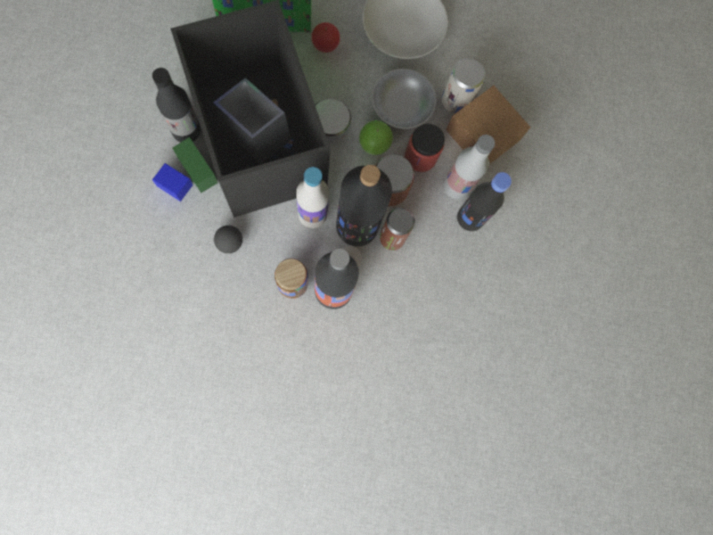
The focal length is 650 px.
Compared to the bottle at (176, 107), how much farther from the lens is the spot at (422, 23)?
(A) 42 centimetres
(B) 23 centimetres
-> (B)
Checking: how far is the spot at (340, 123) from my camera right now?
(A) 20 centimetres
(B) 38 centimetres
(C) 71 centimetres
(D) 134 centimetres
-> (D)
what depth is the bowl at (404, 99) at
(A) 139 centimetres
(B) 217 centimetres
-> (A)
how far away is the ball at (228, 239) from the camera in this shot
(A) 195 centimetres
(B) 306 centimetres
(C) 125 centimetres
-> (C)
quick q: the spot at (216, 484) under 210 centimetres from the cam?
(A) No
(B) Yes
-> (B)
What depth does the camera see the spot at (88, 36) at?
(A) 138 centimetres
(B) 93 centimetres
(C) 300 centimetres
(D) 203 centimetres
-> (A)
does the spot at (408, 93) sit further than 300 centimetres away from the lens
(A) No
(B) Yes
-> (A)
How far is the spot at (447, 107) from where the picture was taken?
(A) 1141 centimetres
(B) 279 centimetres
(C) 564 centimetres
(D) 138 centimetres
-> (D)
